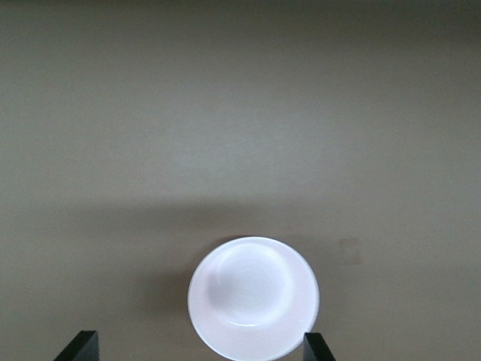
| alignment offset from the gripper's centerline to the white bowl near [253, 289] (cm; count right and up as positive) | [4.1, -3.8] |
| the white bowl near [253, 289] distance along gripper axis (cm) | 19.0 |
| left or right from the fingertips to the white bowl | right |
